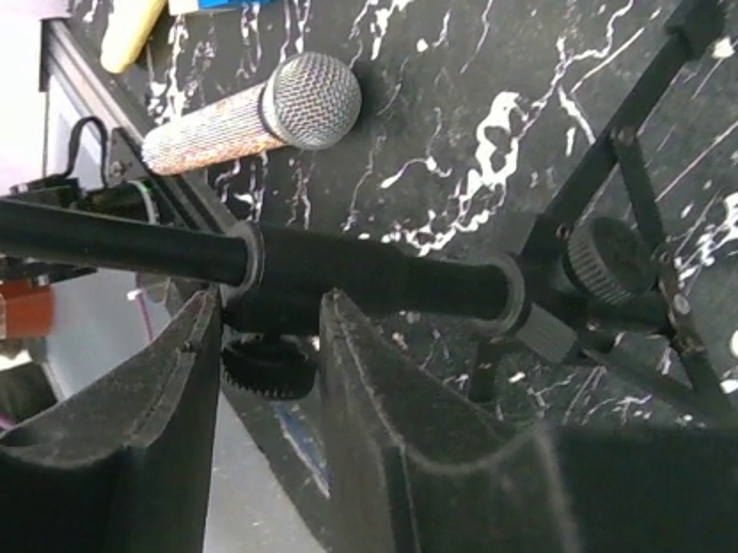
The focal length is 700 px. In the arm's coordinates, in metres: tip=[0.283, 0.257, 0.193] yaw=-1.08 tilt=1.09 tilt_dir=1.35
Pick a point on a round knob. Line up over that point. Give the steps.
Round knob: at (609, 259)
Where the gripper would land: (272, 304)
Gap right in the image: about 0.029 m
Gap up in the image: about 0.004 m
Image right, in the arm's axes = (cos(yaw), sin(yaw)) = (cos(-1.08), sin(-1.08)) = (0.471, -0.882)
Image up, in the arm's axes = (-sin(yaw), cos(yaw)) = (0.882, 0.471)
Move = gap right * image right + gap up * image up = 0.029 * (0.471, -0.882) + 0.004 * (0.882, 0.471) = (0.017, -0.024) m
New position = tip + move = (0.283, 0.257) + (0.017, -0.024) = (0.300, 0.233) m
Distance to move = sqrt(0.017^2 + (-0.024)^2) = 0.029 m
Lined up to begin with (within 0.02 m)? 0.029 >= 0.02, so no
